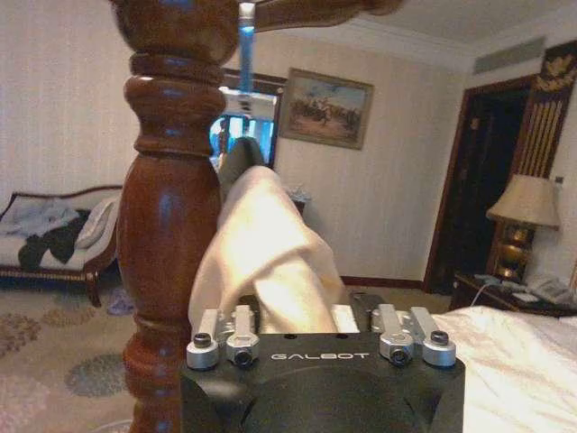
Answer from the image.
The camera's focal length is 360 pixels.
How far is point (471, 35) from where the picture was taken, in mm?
3150 millimetres.
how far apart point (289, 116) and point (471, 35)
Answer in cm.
177.7 centimetres.
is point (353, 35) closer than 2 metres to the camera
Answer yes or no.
No.
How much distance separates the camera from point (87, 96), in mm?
2915 millimetres.
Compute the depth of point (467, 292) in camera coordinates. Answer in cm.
241.1 centimetres.
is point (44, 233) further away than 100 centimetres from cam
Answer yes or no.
Yes.
